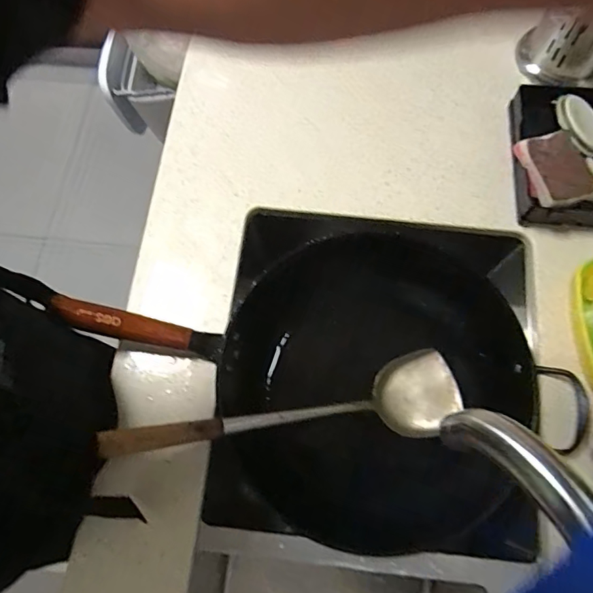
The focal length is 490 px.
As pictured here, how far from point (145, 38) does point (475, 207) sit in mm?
557

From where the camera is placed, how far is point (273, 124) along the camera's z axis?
67.0cm

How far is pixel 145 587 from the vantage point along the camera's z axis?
476 millimetres

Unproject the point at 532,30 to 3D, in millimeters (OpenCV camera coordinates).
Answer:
(327, -368, 672)

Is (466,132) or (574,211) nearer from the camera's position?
(574,211)

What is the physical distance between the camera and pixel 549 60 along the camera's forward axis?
662mm

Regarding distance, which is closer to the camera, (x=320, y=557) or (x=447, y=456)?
(x=320, y=557)

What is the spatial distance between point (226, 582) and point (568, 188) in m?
0.664

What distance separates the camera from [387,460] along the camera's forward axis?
0.564 meters

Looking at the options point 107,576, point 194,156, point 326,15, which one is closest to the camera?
point 326,15

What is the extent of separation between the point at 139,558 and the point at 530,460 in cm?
41.6

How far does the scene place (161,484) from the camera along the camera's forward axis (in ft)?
1.649

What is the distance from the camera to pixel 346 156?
25.57 inches

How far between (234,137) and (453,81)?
320 millimetres

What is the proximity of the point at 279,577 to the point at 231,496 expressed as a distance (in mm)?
234

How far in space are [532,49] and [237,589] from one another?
2.805 feet

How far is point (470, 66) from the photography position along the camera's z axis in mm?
694

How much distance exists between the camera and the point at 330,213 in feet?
2.026

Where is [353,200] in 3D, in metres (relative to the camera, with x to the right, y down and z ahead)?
(0.073, -0.123, 0.619)

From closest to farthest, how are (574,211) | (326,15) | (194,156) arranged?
(326,15) < (574,211) < (194,156)

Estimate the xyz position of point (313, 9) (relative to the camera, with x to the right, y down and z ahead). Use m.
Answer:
(0.006, -0.103, 0.174)

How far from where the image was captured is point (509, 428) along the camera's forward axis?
0.783 feet

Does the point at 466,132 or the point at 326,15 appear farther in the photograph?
the point at 466,132
